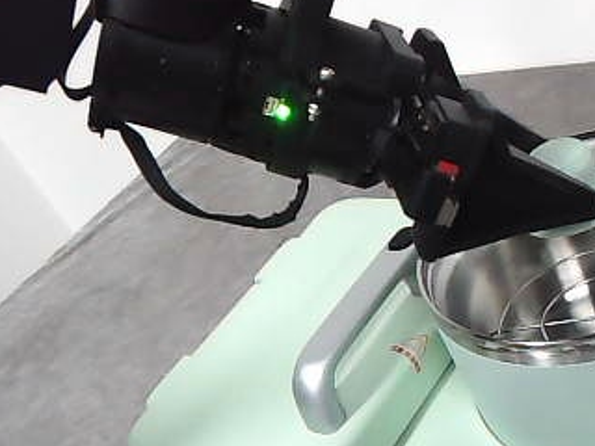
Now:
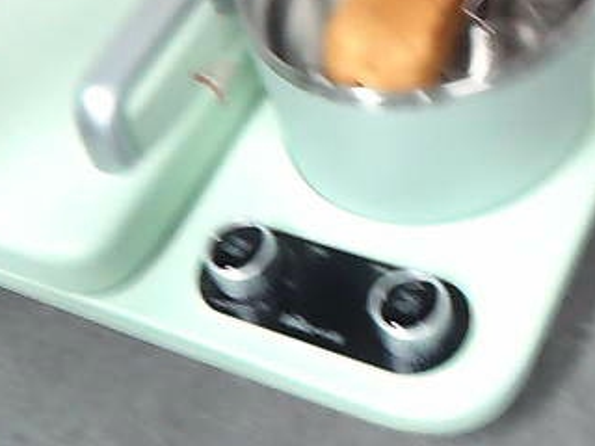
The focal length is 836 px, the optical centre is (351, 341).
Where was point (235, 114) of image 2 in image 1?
[429, 378]
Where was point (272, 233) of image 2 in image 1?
out of view
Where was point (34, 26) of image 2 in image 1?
[271, 318]
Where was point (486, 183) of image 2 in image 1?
out of view
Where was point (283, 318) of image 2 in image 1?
out of view
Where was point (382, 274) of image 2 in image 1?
out of view
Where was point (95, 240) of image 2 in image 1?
out of view
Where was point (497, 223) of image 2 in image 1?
out of view
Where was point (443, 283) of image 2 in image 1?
out of view
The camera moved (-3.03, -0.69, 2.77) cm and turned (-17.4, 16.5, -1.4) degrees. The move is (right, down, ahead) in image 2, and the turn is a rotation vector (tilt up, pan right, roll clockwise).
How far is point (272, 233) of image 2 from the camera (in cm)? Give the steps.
Same point in image 1: out of view, so can't triangulate
Estimated depth ≈ 39.7 cm
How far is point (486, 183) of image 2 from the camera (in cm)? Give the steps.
Same point in image 1: out of view, so can't triangulate
Estimated depth ≈ 36.7 cm
